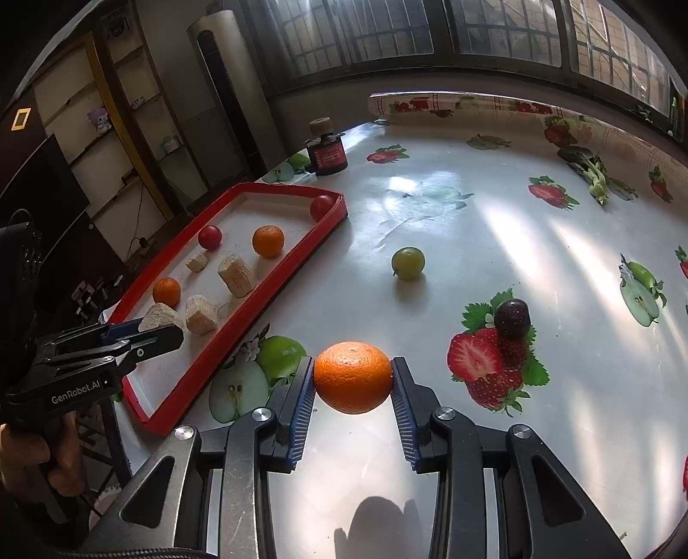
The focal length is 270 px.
Is the orange's width bigger than 0.07 meters? Reply YES or NO.
NO
Between the green grape at pixel column 408, row 263 and the dark grape at pixel column 511, row 317, what's the distance?
Around 0.090 meters
Is the dark grape at pixel column 511, row 317 nearer the camera than the green grape at pixel column 408, row 263, or is it the reverse?
The dark grape
How wide must the gripper open to fit around the green grape at pixel column 408, row 263?
Around 0.027 meters
